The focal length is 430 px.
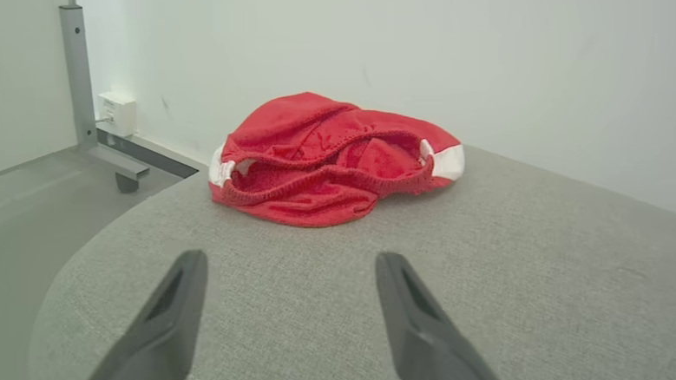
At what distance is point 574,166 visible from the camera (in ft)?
2.370

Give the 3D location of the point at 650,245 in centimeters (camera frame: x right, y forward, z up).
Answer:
(26.7, 39.0, -4.9)

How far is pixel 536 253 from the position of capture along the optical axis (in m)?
0.345

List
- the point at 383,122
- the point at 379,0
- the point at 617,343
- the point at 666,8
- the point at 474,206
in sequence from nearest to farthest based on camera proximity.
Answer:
1. the point at 617,343
2. the point at 474,206
3. the point at 383,122
4. the point at 666,8
5. the point at 379,0

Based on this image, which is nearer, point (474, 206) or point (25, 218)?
point (474, 206)

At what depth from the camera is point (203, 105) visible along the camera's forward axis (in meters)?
0.943

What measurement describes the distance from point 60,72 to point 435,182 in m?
0.840

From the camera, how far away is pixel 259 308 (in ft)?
0.855

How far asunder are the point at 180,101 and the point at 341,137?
68.5 cm

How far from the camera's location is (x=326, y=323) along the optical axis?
0.851 ft

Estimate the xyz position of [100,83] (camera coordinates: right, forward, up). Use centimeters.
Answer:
(-60.3, 103.6, 27.5)

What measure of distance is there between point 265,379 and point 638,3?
0.699m

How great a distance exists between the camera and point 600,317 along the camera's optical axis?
295 millimetres

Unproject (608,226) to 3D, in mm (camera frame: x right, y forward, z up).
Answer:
(242, 409, -34)

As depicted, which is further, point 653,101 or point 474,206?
point 653,101

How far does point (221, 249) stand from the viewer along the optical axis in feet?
0.982

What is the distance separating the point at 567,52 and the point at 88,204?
3.059 ft

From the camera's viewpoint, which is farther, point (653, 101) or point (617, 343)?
point (653, 101)

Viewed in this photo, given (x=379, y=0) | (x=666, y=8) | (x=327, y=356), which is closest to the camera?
(x=327, y=356)

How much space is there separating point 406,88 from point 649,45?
33.2cm

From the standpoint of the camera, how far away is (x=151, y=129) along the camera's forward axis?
102.2cm

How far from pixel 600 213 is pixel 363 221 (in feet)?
0.797

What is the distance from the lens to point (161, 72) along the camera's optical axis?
0.957 meters
